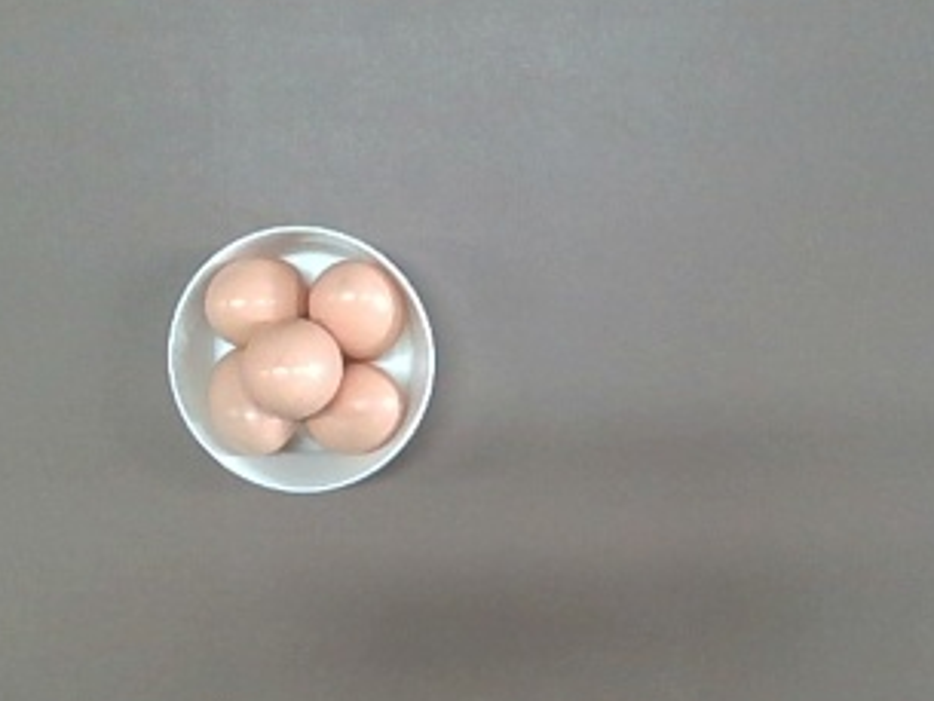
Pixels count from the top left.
Measured across, the bowl comes to 4.7 inches.
The depth of the bowl is 21.4 inches.
As far as I can tell, the top egg at (255, 292) is 20.4 inches from the camera.
The width across the top egg at (255, 292) works out to 1.7 inches.
